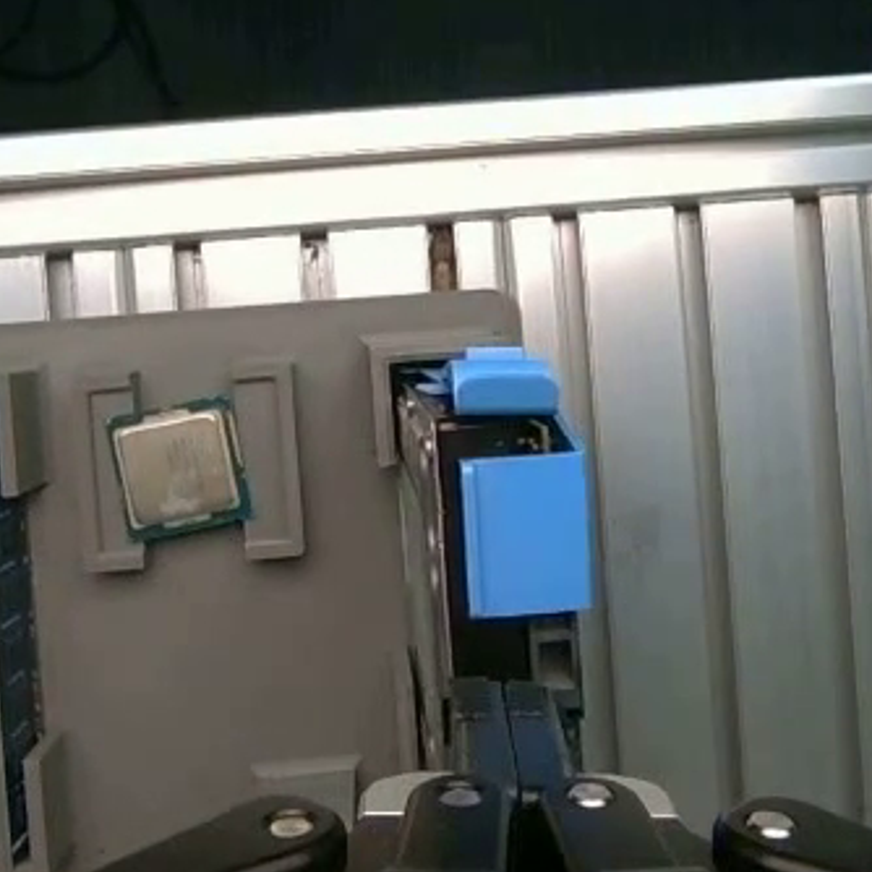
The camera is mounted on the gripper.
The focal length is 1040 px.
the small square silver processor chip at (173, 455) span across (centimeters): 3.5
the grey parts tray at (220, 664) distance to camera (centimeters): 31.7
